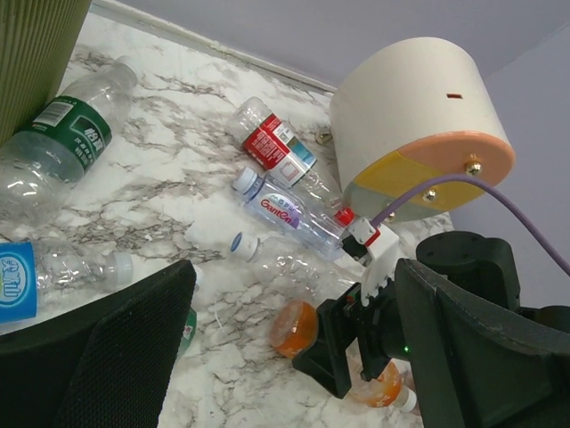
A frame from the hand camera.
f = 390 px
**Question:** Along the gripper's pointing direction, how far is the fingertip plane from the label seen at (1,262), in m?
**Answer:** It's 0.080 m.

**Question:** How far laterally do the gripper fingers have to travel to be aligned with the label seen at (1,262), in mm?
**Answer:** Probably 227 mm left.

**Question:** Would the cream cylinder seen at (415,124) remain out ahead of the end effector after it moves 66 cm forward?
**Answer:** No.

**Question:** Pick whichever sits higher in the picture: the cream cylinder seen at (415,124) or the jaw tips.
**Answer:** In the picture, the cream cylinder seen at (415,124) appears higher than the jaw tips.

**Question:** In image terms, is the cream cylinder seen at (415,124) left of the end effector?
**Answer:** No.

